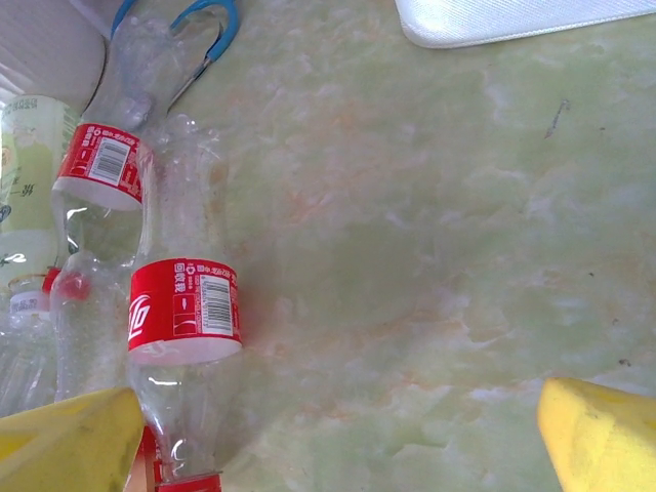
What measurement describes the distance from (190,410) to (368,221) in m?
0.148

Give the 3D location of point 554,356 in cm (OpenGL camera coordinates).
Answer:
(10.5, -5.2, -18.6)

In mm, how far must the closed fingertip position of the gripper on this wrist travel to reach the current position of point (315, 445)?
141

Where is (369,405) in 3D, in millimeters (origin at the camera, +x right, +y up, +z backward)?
(20, -84, -211)

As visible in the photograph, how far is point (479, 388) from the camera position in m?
0.194

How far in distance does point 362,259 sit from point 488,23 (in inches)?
6.53

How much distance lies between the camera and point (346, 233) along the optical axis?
0.253 meters

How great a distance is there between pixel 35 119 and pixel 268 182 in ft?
0.781

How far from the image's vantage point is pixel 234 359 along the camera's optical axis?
9.94 inches

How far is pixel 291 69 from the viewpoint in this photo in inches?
12.85

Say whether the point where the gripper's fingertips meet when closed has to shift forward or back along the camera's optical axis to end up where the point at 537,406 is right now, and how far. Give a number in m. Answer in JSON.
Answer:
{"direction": "forward", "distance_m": 0.089}

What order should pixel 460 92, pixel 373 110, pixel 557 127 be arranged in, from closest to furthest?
pixel 557 127 → pixel 460 92 → pixel 373 110

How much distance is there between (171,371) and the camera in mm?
213

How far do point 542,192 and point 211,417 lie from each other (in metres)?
0.221

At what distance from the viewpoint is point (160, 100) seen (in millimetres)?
380

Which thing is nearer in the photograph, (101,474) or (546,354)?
(101,474)

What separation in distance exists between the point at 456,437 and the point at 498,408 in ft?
0.080

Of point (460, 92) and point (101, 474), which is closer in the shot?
point (101, 474)

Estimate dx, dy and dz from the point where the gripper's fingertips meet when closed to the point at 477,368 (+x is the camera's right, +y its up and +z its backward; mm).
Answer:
(71, -24, -104)

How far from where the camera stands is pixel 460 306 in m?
0.211

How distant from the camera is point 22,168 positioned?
0.325 m

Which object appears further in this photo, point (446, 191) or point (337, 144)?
point (337, 144)

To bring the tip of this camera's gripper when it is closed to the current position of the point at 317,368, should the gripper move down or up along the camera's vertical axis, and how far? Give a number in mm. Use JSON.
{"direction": "down", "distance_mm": 33}

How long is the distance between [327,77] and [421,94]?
0.080m

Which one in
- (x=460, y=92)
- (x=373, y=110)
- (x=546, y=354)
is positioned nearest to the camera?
(x=546, y=354)

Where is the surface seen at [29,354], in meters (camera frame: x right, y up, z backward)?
(-0.250, -0.089, -0.327)

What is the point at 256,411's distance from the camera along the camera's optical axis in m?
0.234
